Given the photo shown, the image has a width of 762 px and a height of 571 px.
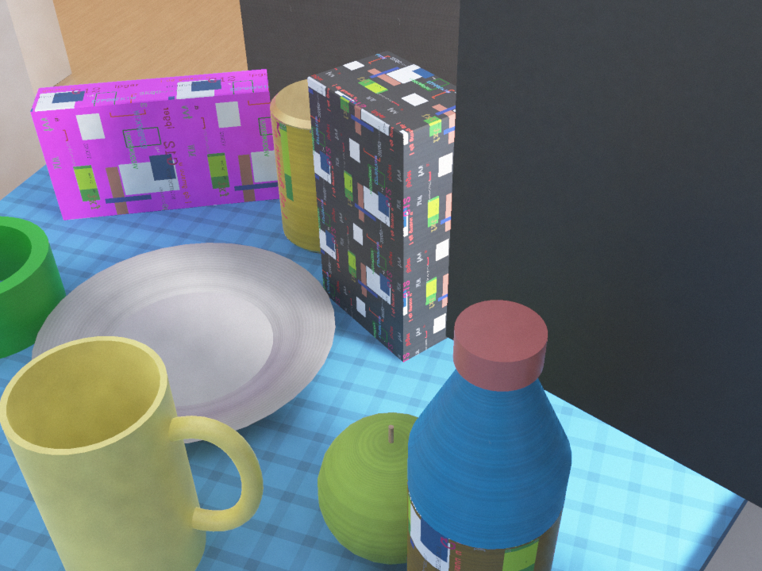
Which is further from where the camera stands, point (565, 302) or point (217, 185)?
point (217, 185)

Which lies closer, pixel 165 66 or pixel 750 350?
pixel 750 350

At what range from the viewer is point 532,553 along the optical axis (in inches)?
12.06

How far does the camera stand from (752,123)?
272 millimetres

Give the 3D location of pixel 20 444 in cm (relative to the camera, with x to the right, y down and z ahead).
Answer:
(-14.5, 6.4, 33.9)

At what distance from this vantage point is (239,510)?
401mm

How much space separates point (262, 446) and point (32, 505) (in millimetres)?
126

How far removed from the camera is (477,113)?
34.8cm

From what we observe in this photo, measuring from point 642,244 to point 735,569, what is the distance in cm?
18.7

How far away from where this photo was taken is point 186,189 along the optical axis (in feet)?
2.184

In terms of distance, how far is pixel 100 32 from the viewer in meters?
2.505

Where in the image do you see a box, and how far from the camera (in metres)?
[158, 143], 0.637 metres

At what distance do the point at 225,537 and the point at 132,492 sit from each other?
92 mm

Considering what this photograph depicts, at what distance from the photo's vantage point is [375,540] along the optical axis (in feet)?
1.272

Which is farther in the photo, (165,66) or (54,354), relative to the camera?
(165,66)

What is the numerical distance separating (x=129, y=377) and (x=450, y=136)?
207 millimetres

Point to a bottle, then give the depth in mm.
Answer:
(488, 452), 280 mm

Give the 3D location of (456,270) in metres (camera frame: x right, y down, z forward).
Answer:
(0.036, -0.007, 0.404)

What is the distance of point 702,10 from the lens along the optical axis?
0.871 ft
